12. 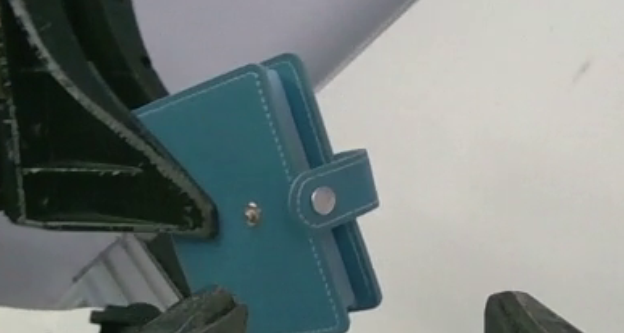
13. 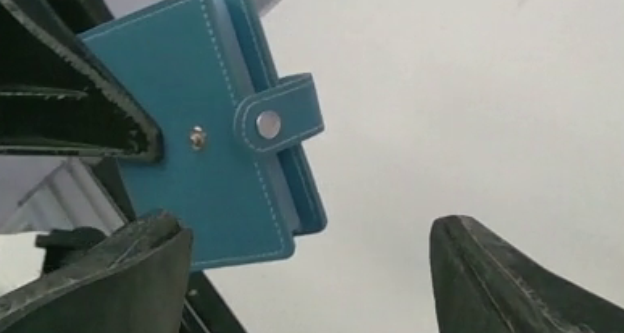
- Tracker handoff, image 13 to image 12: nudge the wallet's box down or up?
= down
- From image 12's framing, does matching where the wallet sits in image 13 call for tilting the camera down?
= yes
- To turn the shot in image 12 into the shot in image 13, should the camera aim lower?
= yes
